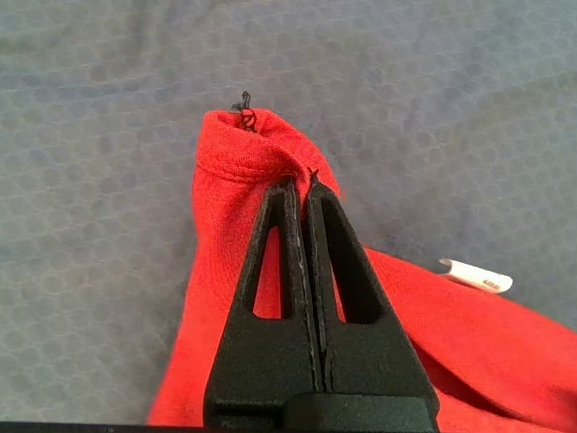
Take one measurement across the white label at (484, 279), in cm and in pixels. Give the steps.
Physical size ≈ 2.6 cm
Edge pixels: (447, 268), (510, 287)
Size in pixels = √((510 - 447)² + (287 - 268)²) = 66 px
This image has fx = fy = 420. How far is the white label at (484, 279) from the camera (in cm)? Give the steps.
Depth = focal length × physical size / size in pixels = 420 × 2.6 / 66 = 16.5 cm
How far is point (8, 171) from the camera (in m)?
0.158
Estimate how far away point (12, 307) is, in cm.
15.6
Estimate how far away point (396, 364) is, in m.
0.073
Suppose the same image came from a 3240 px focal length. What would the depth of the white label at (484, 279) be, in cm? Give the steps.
Depth = focal length × physical size / size in pixels = 3240 × 2.6 / 66 = 127.6 cm
